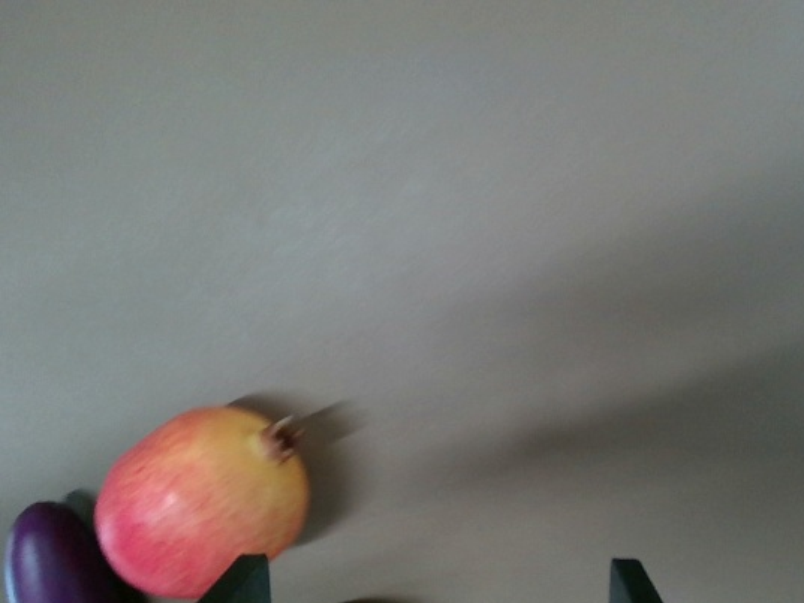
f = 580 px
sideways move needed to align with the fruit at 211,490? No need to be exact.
Left: 3 in.
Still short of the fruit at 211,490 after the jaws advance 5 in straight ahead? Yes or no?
No.
